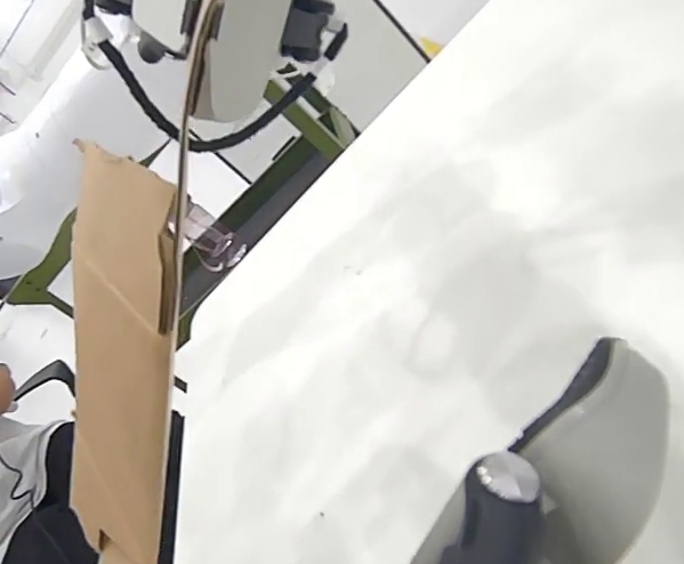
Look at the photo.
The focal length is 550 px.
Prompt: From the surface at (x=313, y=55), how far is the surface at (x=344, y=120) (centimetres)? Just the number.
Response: 82.6

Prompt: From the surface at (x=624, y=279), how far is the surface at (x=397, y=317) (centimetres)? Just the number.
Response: 15.2

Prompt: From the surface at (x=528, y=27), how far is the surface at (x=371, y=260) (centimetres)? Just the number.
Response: 23.7

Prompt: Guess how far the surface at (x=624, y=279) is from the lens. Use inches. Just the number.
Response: 11.6

